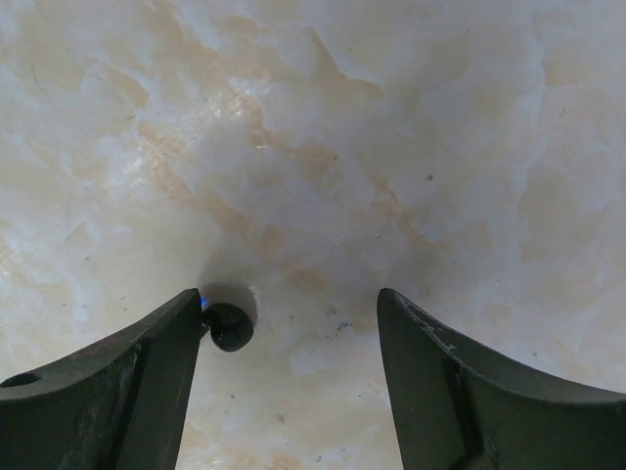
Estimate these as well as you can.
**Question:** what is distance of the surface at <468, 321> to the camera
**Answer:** roughly 15.6 cm

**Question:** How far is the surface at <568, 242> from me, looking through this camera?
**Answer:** roughly 14.5 cm

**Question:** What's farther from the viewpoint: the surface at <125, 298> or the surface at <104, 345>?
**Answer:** the surface at <125, 298>

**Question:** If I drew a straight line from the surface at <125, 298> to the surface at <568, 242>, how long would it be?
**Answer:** roughly 15.7 cm

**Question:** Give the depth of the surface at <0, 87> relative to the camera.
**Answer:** roughly 12.7 cm

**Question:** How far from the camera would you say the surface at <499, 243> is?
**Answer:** roughly 14.5 cm

